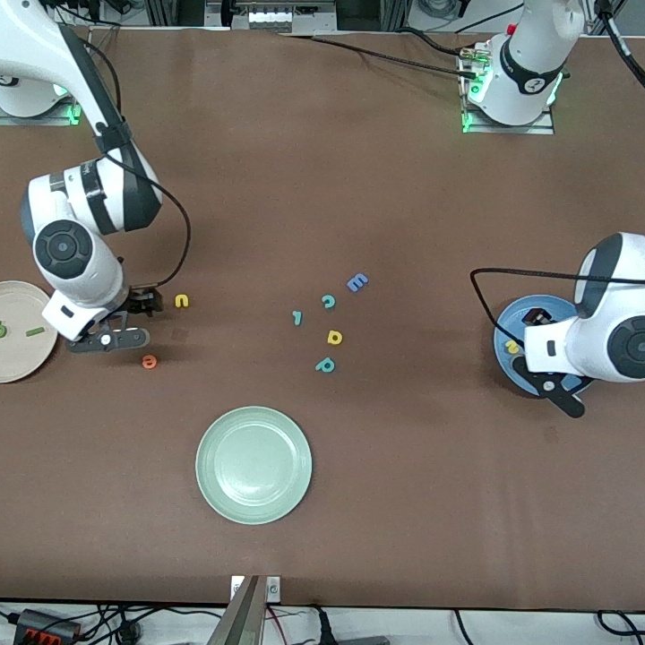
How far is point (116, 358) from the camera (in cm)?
109.4
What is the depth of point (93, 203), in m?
0.753
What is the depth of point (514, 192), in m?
1.207
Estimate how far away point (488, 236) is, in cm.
117.0
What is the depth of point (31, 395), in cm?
107.0
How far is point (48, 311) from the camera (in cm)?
84.1
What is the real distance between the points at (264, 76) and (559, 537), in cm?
108.2
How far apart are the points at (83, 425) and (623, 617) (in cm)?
96.4
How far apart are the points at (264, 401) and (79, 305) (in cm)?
39.9
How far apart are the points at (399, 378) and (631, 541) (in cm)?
46.7
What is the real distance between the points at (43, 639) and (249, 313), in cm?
63.9
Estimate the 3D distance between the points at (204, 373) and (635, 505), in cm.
78.8
